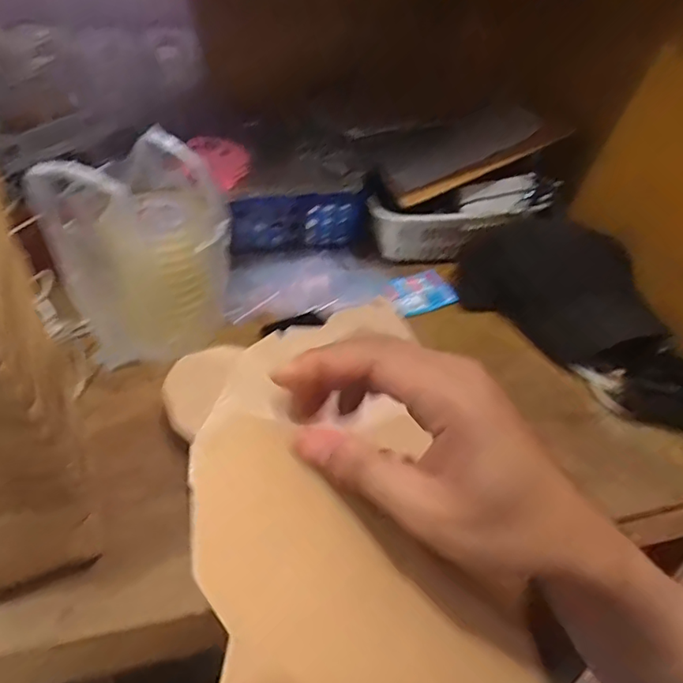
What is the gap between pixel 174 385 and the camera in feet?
1.577

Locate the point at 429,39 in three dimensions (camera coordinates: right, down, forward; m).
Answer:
(0.105, -0.360, 0.647)

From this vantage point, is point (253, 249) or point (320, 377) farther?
point (253, 249)

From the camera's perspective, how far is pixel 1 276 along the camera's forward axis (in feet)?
0.913

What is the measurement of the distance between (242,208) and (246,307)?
163 mm

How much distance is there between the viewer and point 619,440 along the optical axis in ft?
1.751

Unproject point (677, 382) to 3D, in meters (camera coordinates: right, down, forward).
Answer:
(0.364, 0.045, 0.590)

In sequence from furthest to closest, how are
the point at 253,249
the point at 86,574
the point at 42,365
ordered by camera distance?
1. the point at 253,249
2. the point at 86,574
3. the point at 42,365

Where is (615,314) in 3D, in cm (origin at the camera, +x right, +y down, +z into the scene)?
(33.9, -3.3, 67.2)

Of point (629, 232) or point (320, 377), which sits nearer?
point (320, 377)

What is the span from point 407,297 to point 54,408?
0.457 metres

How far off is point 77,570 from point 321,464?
0.257 metres

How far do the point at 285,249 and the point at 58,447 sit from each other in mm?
488

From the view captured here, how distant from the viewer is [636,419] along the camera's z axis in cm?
54.2

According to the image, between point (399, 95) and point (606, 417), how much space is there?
1.616 ft

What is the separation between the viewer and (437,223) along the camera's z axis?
0.706 m

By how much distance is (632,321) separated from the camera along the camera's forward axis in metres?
0.665

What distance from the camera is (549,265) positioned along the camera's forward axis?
0.711 meters

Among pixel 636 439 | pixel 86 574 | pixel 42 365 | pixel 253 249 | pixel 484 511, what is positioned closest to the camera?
pixel 484 511

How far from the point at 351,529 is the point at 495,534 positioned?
61 mm

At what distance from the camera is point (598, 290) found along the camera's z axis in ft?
2.184

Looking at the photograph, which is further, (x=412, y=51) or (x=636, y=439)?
(x=412, y=51)

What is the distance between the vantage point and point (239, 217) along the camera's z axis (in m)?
0.728
